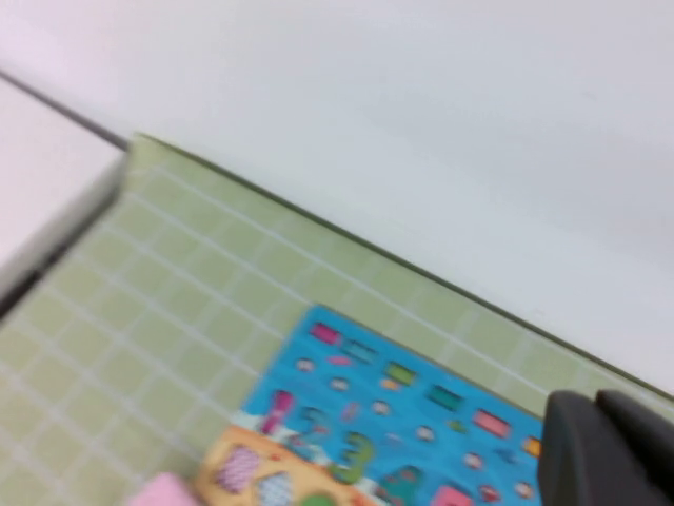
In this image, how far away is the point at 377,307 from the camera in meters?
0.521

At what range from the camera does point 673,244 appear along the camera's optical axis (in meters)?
0.375

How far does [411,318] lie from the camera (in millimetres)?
515

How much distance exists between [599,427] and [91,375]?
0.472 m

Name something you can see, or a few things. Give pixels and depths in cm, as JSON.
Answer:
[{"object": "board", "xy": [400, 423], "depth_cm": 47.3}]

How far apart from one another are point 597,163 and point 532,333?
0.611 ft

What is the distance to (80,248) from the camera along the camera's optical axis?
564mm

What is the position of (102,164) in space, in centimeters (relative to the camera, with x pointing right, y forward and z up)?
(-21.3, 60.5, 9.0)

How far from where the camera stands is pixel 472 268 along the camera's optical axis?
0.503 m

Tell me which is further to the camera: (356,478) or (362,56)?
(356,478)

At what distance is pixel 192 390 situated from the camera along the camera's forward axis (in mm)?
494

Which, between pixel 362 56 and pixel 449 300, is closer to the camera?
pixel 362 56

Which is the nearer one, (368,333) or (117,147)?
(368,333)

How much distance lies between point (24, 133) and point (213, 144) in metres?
0.208

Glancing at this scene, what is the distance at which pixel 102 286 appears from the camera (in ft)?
1.785

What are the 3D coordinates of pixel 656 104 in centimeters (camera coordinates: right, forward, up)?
(15.8, 31.0, 7.5)

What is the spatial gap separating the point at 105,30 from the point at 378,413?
14.58 inches

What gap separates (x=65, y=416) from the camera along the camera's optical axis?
490mm
